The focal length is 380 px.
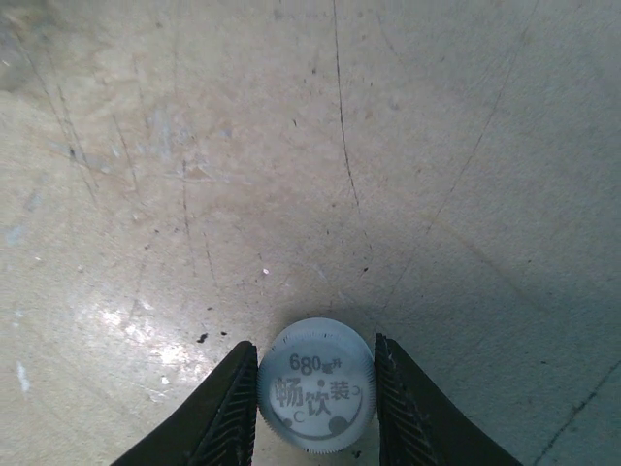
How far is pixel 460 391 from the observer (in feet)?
0.330

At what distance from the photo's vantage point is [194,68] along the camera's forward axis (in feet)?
0.372

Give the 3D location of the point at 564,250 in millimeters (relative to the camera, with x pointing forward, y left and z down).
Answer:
(99, -67, 5)

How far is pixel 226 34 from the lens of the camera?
113 millimetres

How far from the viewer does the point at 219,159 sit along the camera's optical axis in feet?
0.365

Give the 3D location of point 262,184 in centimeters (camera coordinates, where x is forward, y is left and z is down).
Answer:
(10.9, 1.4, -1.3)

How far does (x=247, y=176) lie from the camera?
0.110 m

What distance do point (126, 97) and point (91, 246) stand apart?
46 mm

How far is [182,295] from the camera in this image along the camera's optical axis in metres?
0.110

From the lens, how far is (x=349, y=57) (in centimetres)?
10.8

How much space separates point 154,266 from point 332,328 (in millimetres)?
56

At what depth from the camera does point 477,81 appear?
104mm

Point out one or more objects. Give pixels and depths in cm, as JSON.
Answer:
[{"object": "white cap", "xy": [315, 388], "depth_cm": 9.0}]

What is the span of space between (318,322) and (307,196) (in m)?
0.035

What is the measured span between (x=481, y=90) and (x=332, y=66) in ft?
0.138
